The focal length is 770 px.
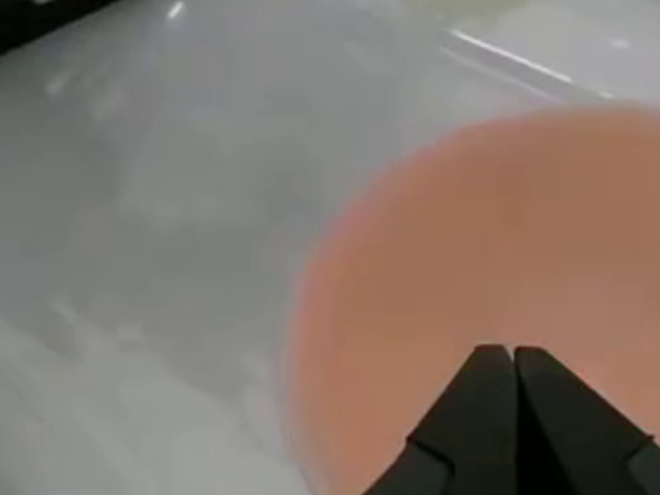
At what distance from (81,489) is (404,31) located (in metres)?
0.37

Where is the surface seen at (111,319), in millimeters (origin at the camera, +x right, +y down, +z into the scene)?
(-99, 33, 366)

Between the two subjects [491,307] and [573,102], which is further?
[573,102]

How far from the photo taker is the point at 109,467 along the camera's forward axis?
0.31 m

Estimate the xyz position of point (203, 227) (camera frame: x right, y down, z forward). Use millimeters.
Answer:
(-64, -10, 406)

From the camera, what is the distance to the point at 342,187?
1.366 feet

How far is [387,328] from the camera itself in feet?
0.79

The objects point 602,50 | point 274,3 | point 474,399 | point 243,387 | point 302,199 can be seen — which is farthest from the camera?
point 274,3

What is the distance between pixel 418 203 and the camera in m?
0.25

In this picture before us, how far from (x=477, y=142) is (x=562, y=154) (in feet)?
0.10

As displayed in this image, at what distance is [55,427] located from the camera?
0.33 meters

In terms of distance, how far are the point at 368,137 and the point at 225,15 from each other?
199mm

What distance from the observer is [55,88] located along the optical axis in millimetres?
527

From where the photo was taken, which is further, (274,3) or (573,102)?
(274,3)

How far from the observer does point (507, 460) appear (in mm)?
69

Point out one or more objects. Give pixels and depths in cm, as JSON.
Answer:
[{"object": "pink bowl", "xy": [654, 321], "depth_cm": 26.3}]

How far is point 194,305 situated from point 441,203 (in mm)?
153

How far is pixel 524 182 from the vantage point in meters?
0.27
